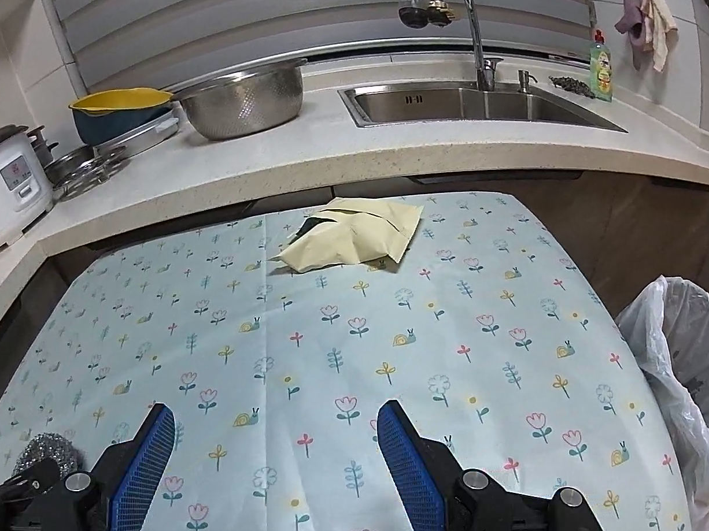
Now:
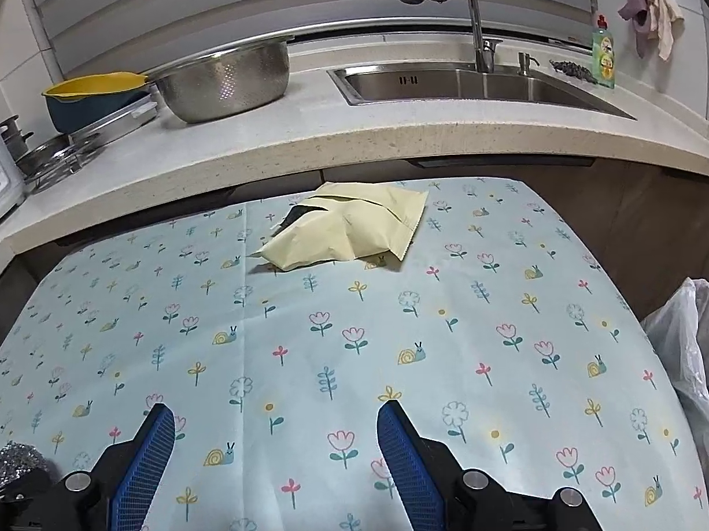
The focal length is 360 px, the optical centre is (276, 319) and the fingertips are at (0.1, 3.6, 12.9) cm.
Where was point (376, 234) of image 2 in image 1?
[376, 242]
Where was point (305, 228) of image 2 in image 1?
[317, 237]
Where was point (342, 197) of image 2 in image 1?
[349, 211]
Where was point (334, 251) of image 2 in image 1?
[342, 256]
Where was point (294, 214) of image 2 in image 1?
[308, 225]
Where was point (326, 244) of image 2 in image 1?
[335, 250]
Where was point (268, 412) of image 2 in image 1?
[287, 384]
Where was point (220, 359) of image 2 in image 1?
[245, 343]
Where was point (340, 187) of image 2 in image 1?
[347, 202]
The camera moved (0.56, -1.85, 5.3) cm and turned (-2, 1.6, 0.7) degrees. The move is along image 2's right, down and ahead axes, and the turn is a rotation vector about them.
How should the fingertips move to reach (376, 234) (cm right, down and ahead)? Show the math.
In image 1: (376, 242)
Lens distortion: too large to triangulate
Estimated depth ≈ 27.3 cm
Right of the camera ≈ 8.0 cm
Down from the camera ≈ -6.7 cm
From the fingertips = (right, down, depth) − fingertips = (8.0, -6.7, 27.3) − (0.1, 3.6, 12.9) = (7.9, -10.3, 14.4) cm
Would closing now pinch that exact spot? no
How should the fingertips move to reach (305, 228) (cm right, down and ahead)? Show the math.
In image 1: (317, 237)
Lens distortion: small
With the camera's turn undone = (317, 237) rotated by (2, -1.6, -0.7) degrees = (306, 223)
Disparity in y = 223 − 228 = -5 px, too small to triangulate
Estimated depth ≈ 29.6 cm
Right of the camera ≈ 2.4 cm
Down from the camera ≈ -7.7 cm
From the fingertips = (right, down, depth) − fingertips = (2.4, -7.7, 29.6) − (0.1, 3.6, 12.9) = (2.3, -11.3, 16.7) cm
Would closing now pinch that exact spot? no
